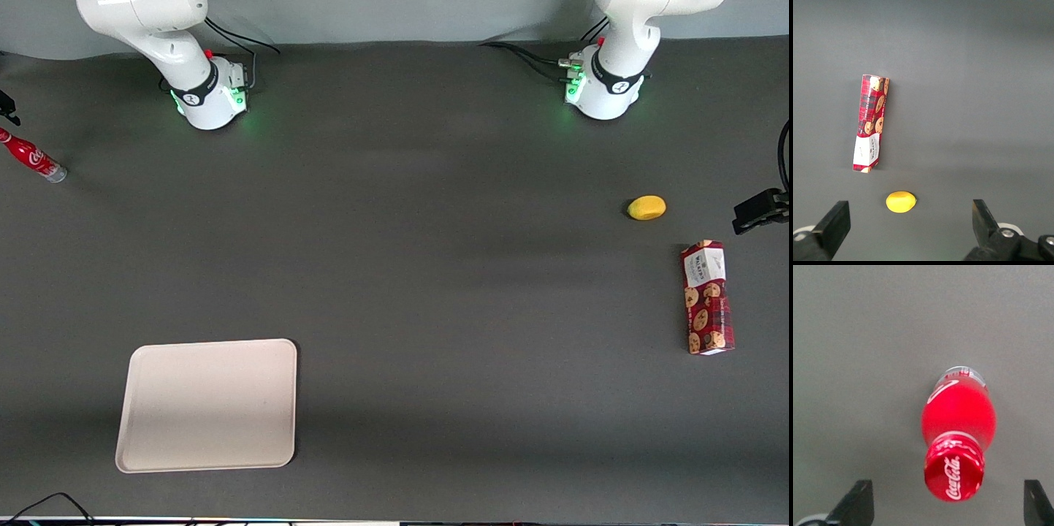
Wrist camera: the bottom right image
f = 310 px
Say whether the bottle near [959, 435] is less than 19 millimeters from the pincer tips. Reply YES or NO. Answer: NO
